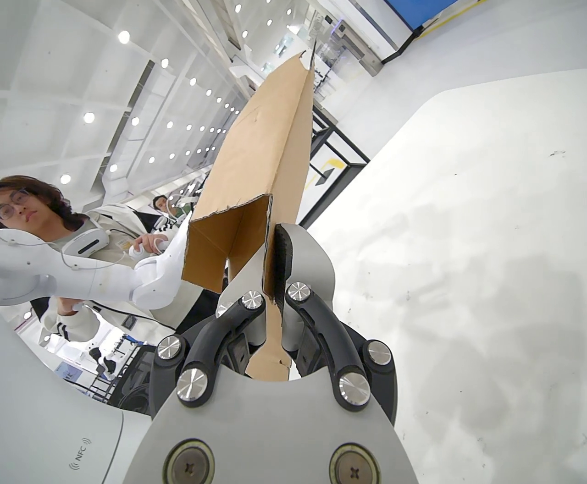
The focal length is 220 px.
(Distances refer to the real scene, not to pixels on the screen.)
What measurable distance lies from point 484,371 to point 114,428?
0.458 meters

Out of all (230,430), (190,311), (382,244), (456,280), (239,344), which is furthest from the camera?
(190,311)

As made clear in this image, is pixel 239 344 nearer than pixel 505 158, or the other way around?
pixel 239 344

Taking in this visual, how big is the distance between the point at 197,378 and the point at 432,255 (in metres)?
0.298

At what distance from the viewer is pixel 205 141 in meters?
5.319

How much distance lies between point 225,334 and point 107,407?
0.425m

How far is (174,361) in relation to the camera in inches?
2.74

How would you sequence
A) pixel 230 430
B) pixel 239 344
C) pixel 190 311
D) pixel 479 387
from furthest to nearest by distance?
pixel 190 311 → pixel 479 387 → pixel 239 344 → pixel 230 430

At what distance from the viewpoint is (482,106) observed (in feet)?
1.051

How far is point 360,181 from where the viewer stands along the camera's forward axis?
55.2 cm

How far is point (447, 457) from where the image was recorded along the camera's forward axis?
146 millimetres

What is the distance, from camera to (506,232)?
0.203 metres

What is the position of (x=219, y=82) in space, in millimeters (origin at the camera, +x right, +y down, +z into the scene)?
(-1361, -3489, 4917)

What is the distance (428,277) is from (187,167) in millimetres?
5933

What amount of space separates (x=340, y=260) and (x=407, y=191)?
17.4 cm

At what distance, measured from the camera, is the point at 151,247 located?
68.5cm

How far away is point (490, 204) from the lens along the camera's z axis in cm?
23.2

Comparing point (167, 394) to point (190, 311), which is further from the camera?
point (190, 311)

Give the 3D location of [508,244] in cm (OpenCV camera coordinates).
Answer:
(22.5, 0.9, 19.5)

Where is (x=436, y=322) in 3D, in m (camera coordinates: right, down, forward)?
(0.164, 0.091, 0.217)

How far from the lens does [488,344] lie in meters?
0.168

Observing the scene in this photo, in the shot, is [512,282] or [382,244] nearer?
[512,282]

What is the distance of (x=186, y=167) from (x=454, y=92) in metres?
5.799
